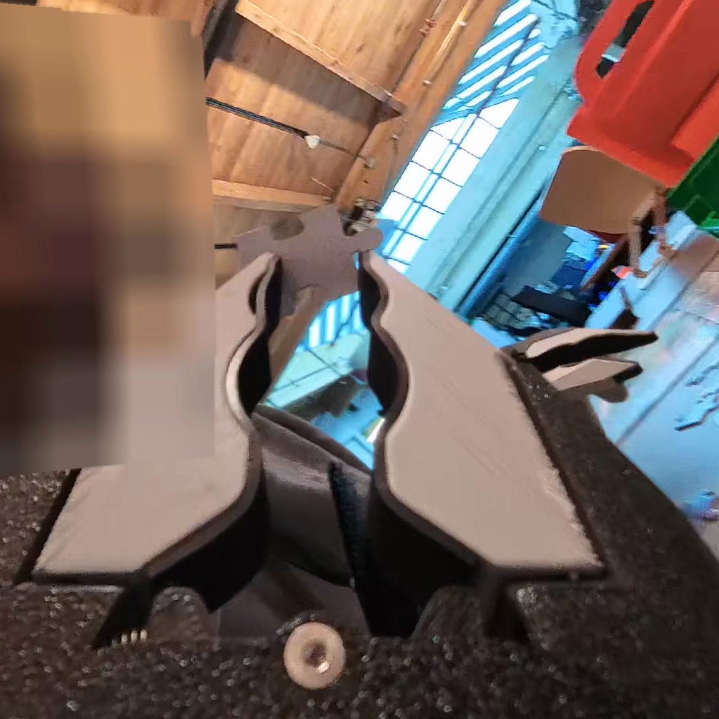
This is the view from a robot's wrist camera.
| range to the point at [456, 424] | 8 centimetres |
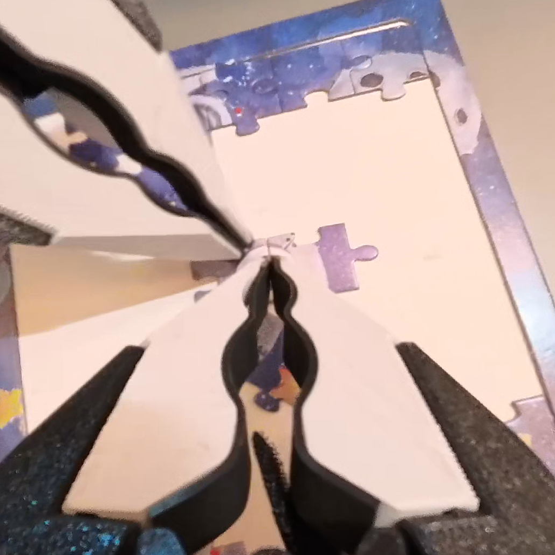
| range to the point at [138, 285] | 17 centimetres |
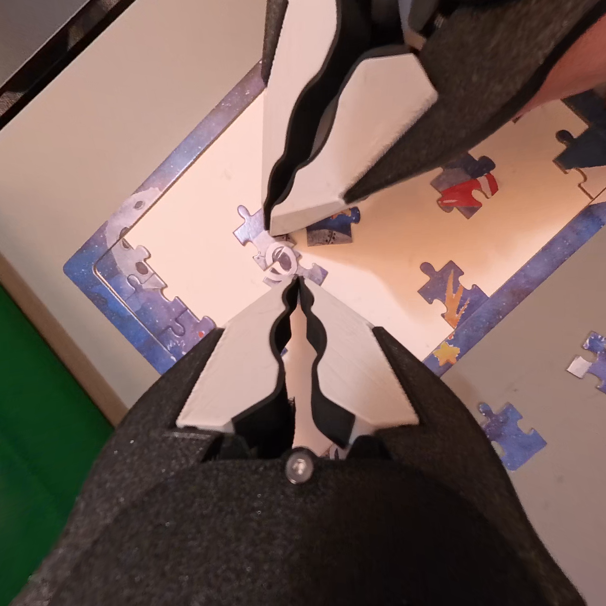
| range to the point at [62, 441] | 13 centimetres |
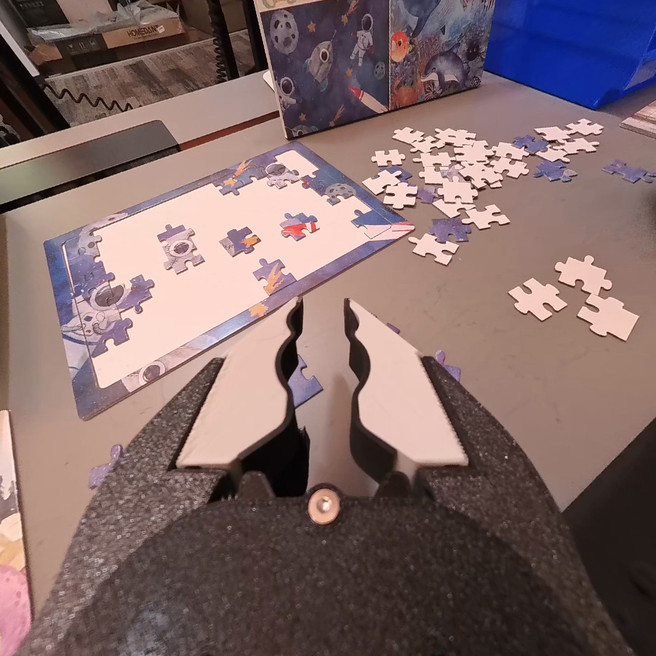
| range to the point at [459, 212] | 27 centimetres |
